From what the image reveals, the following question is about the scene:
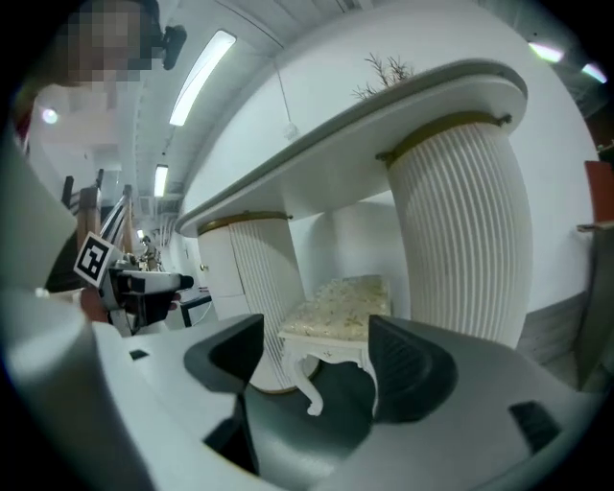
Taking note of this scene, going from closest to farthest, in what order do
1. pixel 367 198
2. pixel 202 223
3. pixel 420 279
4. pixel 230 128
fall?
pixel 420 279 → pixel 202 223 → pixel 367 198 → pixel 230 128

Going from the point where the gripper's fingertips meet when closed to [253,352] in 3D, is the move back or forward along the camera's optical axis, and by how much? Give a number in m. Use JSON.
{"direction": "back", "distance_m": 0.034}

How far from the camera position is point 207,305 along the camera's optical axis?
1586mm

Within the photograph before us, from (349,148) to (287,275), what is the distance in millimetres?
444

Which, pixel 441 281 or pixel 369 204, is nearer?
pixel 441 281

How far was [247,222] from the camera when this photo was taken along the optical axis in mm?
438

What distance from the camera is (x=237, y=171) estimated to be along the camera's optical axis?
1.22 metres

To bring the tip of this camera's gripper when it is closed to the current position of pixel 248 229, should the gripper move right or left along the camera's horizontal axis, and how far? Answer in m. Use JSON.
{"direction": "left", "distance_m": 0.197}

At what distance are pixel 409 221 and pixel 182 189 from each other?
4.43 m

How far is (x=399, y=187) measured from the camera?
238 mm

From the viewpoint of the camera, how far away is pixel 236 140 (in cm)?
120.0

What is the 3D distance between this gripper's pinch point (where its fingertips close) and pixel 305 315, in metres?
0.26

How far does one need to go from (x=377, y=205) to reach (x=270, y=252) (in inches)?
19.81

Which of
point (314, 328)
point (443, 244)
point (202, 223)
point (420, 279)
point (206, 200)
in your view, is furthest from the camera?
point (202, 223)

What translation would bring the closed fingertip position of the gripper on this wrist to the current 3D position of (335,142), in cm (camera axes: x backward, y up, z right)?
(-8.0, 20.4, 4.0)

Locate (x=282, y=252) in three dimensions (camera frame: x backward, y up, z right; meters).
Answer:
(-0.520, -0.031, -0.110)

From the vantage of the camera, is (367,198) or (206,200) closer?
(206,200)

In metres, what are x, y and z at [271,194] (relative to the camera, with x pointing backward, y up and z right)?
(-0.341, 0.125, -0.101)

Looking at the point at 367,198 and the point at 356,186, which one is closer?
the point at 356,186

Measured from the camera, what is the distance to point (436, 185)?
163 mm

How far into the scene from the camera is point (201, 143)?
181.4 centimetres

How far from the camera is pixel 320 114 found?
0.70m

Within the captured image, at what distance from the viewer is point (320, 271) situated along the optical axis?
82.0 centimetres

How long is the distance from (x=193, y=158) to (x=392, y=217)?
134.06 inches

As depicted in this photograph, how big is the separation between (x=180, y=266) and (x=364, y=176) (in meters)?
5.72

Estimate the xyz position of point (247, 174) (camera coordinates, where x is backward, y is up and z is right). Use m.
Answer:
(-0.257, 0.140, -0.129)

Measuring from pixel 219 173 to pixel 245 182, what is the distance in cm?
169.3
